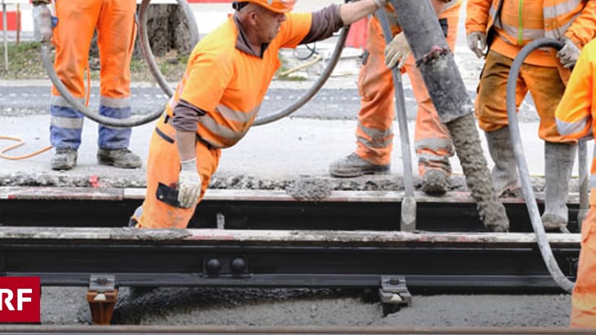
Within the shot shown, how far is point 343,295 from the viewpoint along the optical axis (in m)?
5.96

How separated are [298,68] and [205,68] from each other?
6480mm

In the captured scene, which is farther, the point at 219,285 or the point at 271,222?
the point at 271,222

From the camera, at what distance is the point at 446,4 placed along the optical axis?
23.1 ft

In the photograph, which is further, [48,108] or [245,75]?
[48,108]

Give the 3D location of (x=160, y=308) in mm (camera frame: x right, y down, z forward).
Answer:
(-702, 722, 5838)

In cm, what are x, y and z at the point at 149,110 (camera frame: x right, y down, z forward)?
(-129, -50, 988)

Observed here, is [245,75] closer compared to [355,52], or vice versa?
[245,75]

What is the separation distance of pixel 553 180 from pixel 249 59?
6.48 feet

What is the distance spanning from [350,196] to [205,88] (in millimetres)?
1511

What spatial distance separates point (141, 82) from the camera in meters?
11.2

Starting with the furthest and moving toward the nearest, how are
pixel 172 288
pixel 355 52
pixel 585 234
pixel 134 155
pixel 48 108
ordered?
pixel 355 52 > pixel 48 108 > pixel 134 155 > pixel 172 288 > pixel 585 234

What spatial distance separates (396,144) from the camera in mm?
9030

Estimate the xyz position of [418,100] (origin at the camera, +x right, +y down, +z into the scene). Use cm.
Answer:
(76, -42, 711)

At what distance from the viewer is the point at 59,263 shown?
5.62m

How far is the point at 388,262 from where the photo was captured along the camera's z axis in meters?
5.70

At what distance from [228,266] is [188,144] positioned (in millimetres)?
656

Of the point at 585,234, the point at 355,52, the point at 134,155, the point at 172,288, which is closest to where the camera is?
the point at 585,234

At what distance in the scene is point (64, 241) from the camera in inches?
219

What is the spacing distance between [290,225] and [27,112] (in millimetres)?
4068

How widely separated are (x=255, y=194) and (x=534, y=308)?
5.65 ft

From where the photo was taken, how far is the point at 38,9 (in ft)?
25.2

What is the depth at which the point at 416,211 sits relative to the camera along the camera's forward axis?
21.8 ft
